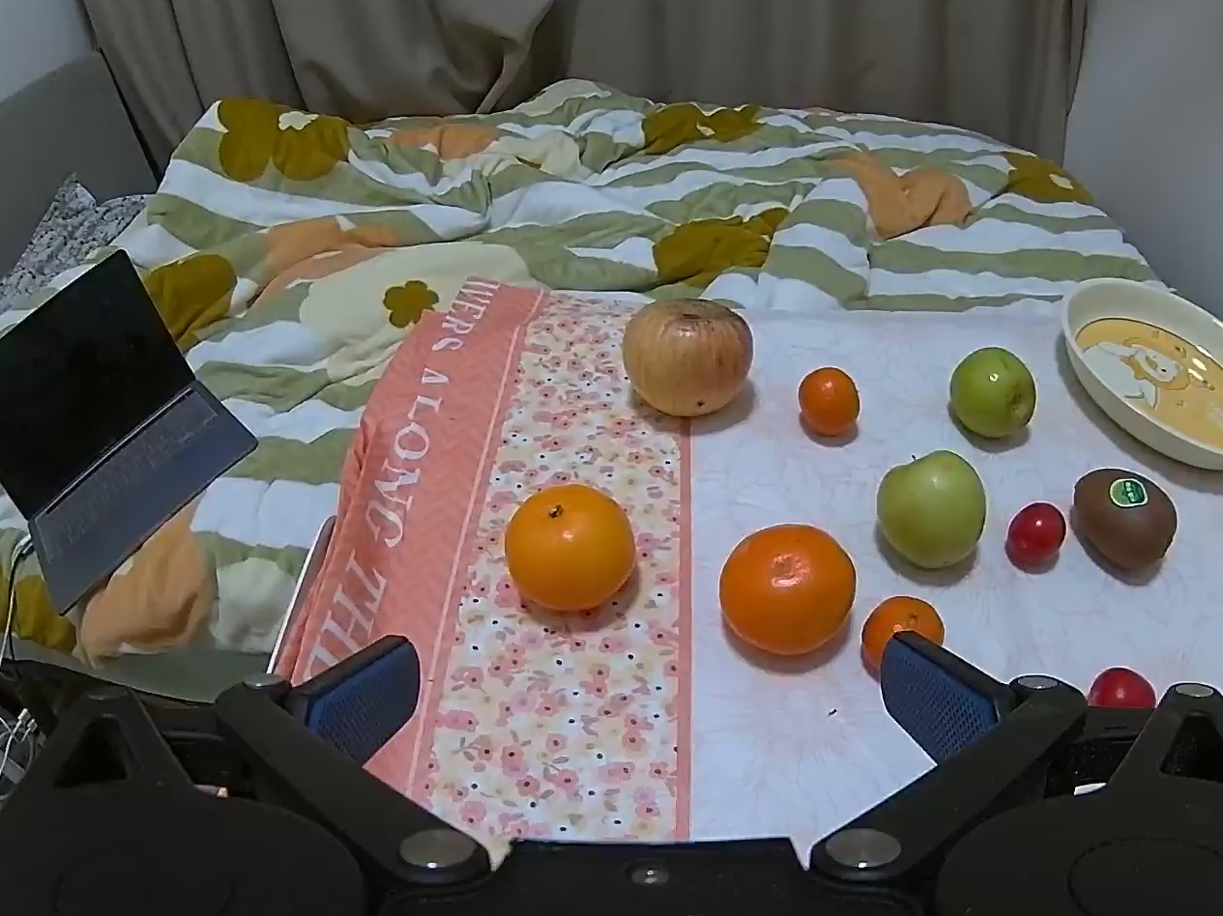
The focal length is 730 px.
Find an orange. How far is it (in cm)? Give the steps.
Position in the image: (787, 582)
Edges: (719, 589), (855, 589)
Size in the image = 855 − 719 = 136 px
Actual size ≈ 5.7 cm
Distance = focal length × actual size ÷ size in the image = 730 × 5.7 ÷ 136 = 30.6 cm
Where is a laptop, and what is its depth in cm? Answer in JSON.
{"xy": [89, 416], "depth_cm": 68.0}
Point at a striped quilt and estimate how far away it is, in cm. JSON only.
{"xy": [293, 242], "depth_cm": 88.5}
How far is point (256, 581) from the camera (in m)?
0.598
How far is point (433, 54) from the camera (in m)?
1.230
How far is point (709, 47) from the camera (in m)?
1.335
